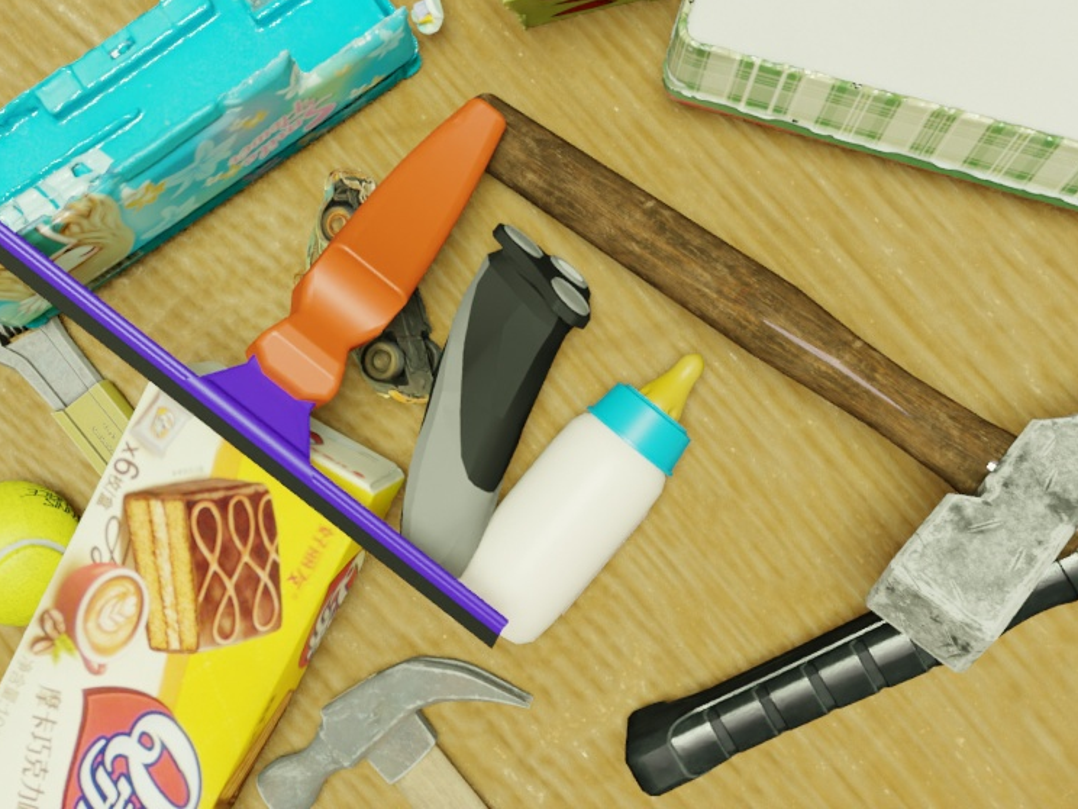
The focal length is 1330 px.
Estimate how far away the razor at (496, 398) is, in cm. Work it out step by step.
Edge pixels: (552, 254), (413, 542)
True size across the line of sight: about 13.7 cm
Size in pixels = sqrt((552 - 413)^2 + (542 - 254)^2) = 320 px
Depth = focal length * true size / size in pixels = 1330 * 13.7 / 320 = 56.9 cm
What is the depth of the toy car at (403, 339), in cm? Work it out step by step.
Edge pixels: (329, 175), (421, 404)
True size across the line of sight: about 11.2 cm
Size in pixels = sqrt((421 - 329)^2 + (404 - 175)^2) = 247 px
Depth = focal length * true size / size in pixels = 1330 * 11.2 / 247 = 60.3 cm
